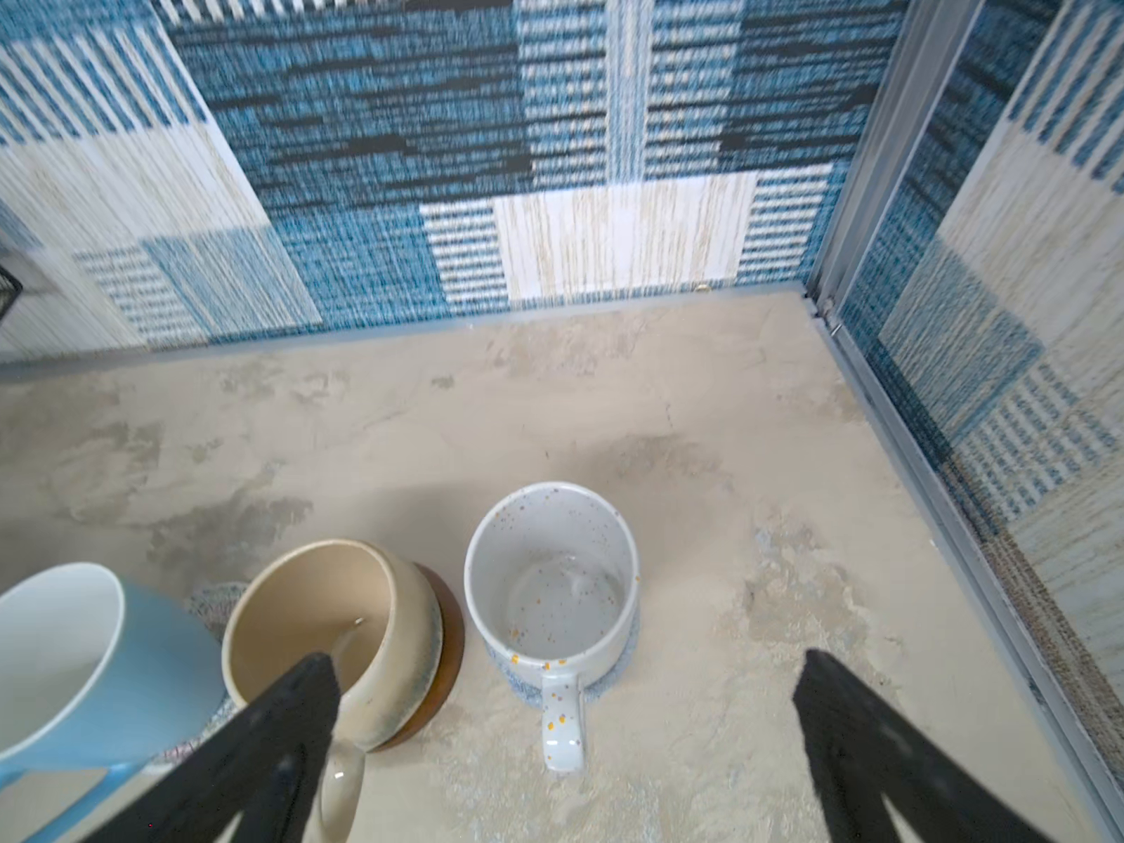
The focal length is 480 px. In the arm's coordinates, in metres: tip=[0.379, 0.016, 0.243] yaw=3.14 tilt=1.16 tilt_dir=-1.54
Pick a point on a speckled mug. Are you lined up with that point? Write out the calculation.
Speckled mug: at (549, 584)
Spot straight below the gripper: (591, 785)
Offset right in the picture: about -0.023 m
Offset up in the picture: about 0.103 m
Picture right, in the arm's axes = (cos(yaw), sin(yaw)) = (cos(3.14), sin(3.14)) = (-1.000, 0.002)
Picture up, in the arm's axes = (-sin(yaw), cos(yaw)) = (-0.002, -1.000)
Move = offset right * picture right + offset up * picture up = -0.023 * (-1.000, 0.002) + 0.103 * (-0.002, -1.000) = (0.023, -0.103) m
New position = tip + move = (0.379, 0.016) + (0.023, -0.103) = (0.402, -0.087) m
Length of the move = sqrt(0.023^2 + (-0.103)^2) = 0.106 m
Lined up (within 0.02 m)? 0.106 >= 0.02, so no
